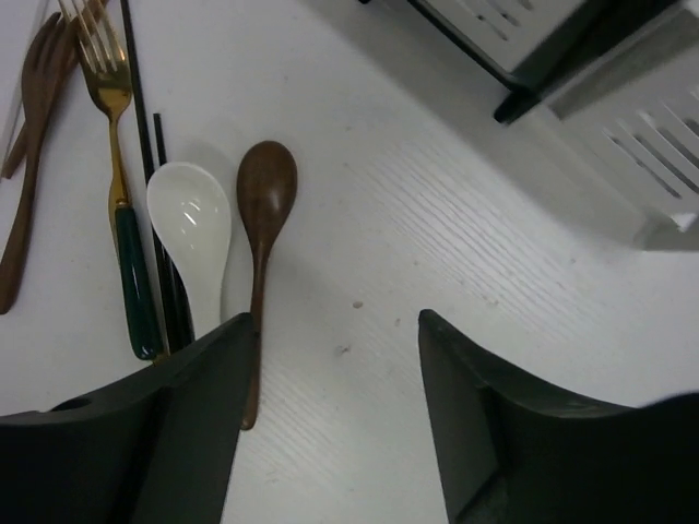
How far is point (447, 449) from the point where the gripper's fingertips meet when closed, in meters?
0.059

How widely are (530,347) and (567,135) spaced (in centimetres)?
11.9

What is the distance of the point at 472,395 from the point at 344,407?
0.590ft

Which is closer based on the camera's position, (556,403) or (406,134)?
(556,403)

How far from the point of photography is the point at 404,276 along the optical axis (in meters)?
0.245

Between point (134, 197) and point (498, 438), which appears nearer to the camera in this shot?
point (498, 438)

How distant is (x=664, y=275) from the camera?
0.818ft

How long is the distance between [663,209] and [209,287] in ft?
0.790

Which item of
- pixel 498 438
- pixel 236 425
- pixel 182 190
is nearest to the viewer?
pixel 498 438

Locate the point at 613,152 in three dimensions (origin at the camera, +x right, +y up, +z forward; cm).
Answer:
(12.5, 5.4, 20.3)

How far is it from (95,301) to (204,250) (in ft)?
0.225

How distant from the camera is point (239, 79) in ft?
0.773

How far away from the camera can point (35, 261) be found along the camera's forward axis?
0.780 feet

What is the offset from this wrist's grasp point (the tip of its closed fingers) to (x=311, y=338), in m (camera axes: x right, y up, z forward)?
(-0.017, -0.023, 0.096)

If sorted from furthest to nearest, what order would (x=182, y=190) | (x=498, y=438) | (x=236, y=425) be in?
(x=182, y=190) → (x=236, y=425) → (x=498, y=438)

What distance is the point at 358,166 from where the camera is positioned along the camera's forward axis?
24.0 cm

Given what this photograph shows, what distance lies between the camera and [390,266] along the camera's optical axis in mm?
244

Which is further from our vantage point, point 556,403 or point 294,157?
point 294,157

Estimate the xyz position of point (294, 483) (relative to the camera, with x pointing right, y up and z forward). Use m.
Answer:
(-0.033, -0.127, 0.250)

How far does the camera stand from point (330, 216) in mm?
241

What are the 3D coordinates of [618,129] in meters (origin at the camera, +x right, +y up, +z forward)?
(0.117, 0.059, 0.187)

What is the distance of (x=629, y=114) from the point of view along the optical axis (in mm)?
174

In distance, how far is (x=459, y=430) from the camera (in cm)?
9.0

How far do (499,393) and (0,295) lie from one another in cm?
26.9

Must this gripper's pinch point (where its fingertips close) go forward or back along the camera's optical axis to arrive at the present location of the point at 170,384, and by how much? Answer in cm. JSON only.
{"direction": "back", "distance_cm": 6.4}

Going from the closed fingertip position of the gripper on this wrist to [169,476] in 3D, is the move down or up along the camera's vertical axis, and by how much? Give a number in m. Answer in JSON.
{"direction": "down", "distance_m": 0.019}

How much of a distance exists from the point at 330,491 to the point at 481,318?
0.439 ft
